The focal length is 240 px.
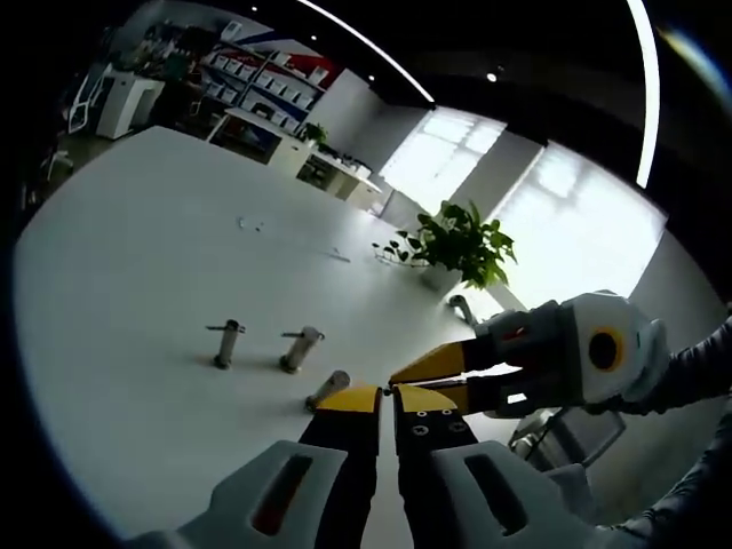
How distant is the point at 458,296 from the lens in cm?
90.6

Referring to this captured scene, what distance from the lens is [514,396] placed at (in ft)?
0.451

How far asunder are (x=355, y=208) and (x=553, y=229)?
7.091 ft

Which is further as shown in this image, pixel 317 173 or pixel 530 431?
pixel 317 173

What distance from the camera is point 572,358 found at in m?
0.119

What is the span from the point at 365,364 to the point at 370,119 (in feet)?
19.084

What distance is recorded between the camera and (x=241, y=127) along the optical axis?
3.365 metres

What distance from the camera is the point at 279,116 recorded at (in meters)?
3.683

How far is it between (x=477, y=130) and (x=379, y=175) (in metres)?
1.978

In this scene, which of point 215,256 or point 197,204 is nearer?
point 215,256

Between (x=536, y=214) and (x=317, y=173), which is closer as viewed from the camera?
(x=536, y=214)

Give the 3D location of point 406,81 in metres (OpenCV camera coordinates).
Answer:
(0.492, -3.997, 3.645)

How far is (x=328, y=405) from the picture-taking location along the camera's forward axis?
0.088 meters

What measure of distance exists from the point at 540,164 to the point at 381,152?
3.070 m

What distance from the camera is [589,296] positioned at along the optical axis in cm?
11.3

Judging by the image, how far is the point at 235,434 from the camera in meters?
0.154

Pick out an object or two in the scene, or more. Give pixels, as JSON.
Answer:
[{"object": "bare pin", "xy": [328, 390]}]

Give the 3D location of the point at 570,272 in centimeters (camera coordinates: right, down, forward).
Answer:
(189.8, -7.5, 190.4)
